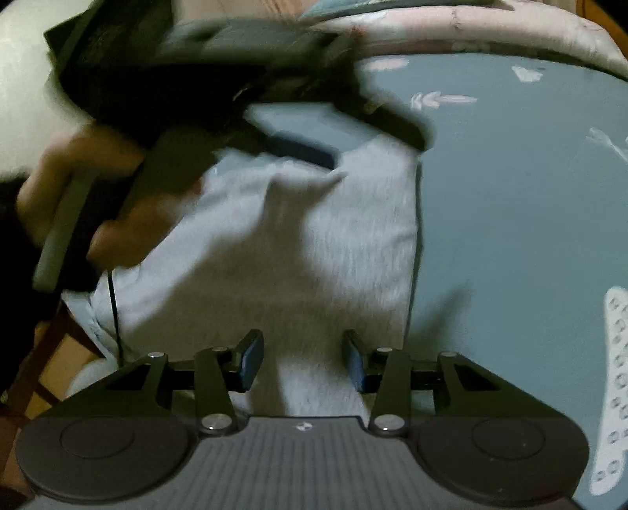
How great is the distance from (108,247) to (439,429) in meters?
0.144

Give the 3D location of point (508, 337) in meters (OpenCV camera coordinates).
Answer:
(0.121, 0.041, 0.138)

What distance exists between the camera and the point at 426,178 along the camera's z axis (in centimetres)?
25.7

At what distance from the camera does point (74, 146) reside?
0.088 metres

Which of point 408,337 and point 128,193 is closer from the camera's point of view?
point 128,193

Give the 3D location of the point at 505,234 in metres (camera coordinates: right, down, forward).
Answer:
(0.153, -0.026, 0.183)

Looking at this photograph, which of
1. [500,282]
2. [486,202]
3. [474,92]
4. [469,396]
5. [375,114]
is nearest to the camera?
[469,396]

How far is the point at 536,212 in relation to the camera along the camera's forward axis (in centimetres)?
18.2

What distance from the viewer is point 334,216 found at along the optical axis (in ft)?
0.767

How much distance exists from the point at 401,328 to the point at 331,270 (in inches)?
2.49

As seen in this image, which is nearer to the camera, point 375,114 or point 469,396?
point 469,396

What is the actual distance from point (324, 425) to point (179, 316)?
0.636 feet

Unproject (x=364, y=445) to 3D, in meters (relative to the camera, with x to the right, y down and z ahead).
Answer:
(0.011, 0.033, 0.046)

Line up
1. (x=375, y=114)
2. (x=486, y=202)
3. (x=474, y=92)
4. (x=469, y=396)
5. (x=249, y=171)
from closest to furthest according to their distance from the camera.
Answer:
(x=469, y=396) → (x=375, y=114) → (x=486, y=202) → (x=249, y=171) → (x=474, y=92)

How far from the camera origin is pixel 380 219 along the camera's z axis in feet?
0.726

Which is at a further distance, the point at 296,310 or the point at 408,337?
the point at 296,310

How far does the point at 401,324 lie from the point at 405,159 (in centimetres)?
17.5

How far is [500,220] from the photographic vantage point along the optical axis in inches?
7.57

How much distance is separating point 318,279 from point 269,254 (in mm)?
50

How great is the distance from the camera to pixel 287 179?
27.1 cm

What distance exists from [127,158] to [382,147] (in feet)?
0.822

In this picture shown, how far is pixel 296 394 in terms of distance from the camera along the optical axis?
154 millimetres

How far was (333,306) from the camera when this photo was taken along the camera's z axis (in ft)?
0.594
